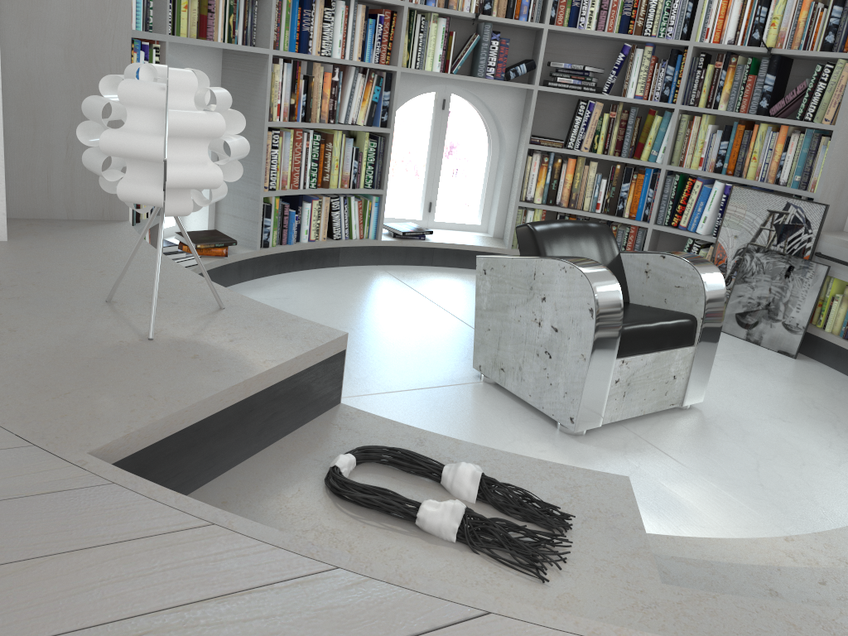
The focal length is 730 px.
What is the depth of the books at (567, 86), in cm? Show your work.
Opposite edges: (542, 82), (597, 90)
Actual size ~ 37.1 cm
Apparent size = sqrt((597 - 542)**2 + (90 - 82)**2) = 56 px
Distance from the camera = focal length * actual size / apparent size = 730 * 37.1 / 56 = 483.6 cm
